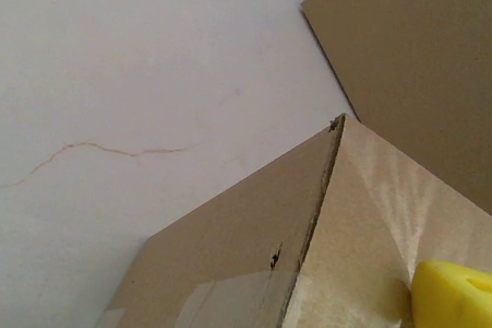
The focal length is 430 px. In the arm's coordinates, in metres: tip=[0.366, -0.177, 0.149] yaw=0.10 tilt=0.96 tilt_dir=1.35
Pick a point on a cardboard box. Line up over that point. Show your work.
Cardboard box: pixel (274, 291)
Spot straight below the gripper: (84, 316)
Error right in the image ≈ 0.005 m
Error up in the image ≈ -0.001 m
Image right, in the arm's axes = (cos(yaw), sin(yaw)) = (cos(0.10), sin(0.10)) = (0.995, 0.100)
Image up, in the arm's axes = (-sin(yaw), cos(yaw)) = (-0.100, 0.995)
Move = error right * image right + error up * image up = 0.005 * (0.995, 0.100) + (-0.001) * (-0.100, 0.995) = (0.005, 0.000) m
Target = tip + move = (0.366, -0.177) + (0.005, 0.000) = (0.371, -0.177) m
Length of the move = sqrt(0.005^2 + 0.000^2) = 0.005 m
Lined up before moving (within 0.02 m)? 0.005 < 0.02, so yes
